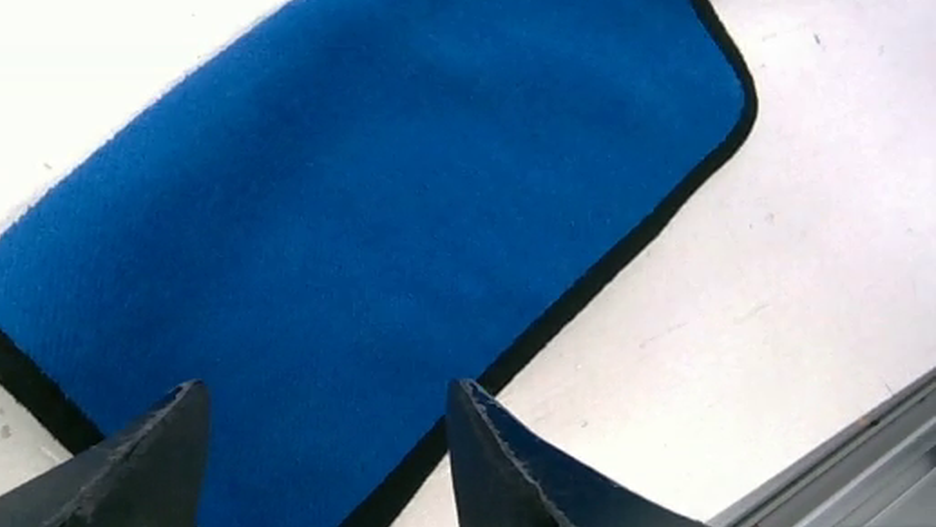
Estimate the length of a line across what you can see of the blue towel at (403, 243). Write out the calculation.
Actual size ≈ 14.0 cm
Edge pixels: (234, 44), (514, 374)
Size in the image = √((514 - 234)² + (374 - 44)²) = 433 px
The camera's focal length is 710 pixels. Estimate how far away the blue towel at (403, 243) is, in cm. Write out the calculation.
Depth = focal length · actual size / size in the image = 710 · 14.0 / 433 = 23.0 cm
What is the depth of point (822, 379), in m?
0.299
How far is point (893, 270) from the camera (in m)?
0.323
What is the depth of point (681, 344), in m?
0.275
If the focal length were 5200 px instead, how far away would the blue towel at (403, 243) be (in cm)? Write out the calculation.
Depth = focal length · actual size / size in the image = 5200 · 14.0 / 433 = 168.1 cm
